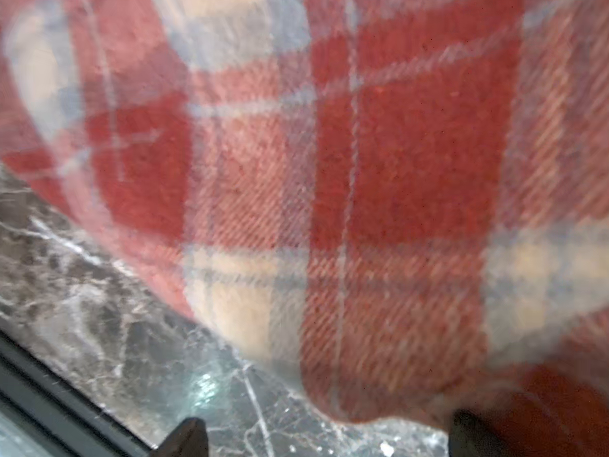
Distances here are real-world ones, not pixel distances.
the spot at pixel (591, 58) to the spot at pixel (34, 194) straight line: 8.9 inches
the spot at pixel (39, 344) to the spot at pixel (391, 426) straight line: 8.1 inches
the spot at pixel (197, 72) to the spot at pixel (539, 7) straight line: 3.4 inches
the spot at pixel (539, 7) depth estimate: 2.5 inches
the spot at pixel (261, 127) depth: 4.0 inches
